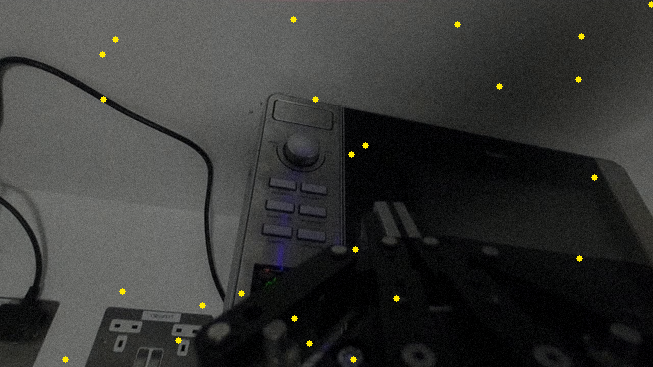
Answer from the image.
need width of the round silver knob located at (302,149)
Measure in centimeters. around 3.1 cm
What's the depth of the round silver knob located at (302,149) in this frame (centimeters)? around 30.5 cm
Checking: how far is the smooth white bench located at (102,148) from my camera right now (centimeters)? around 45.6 cm
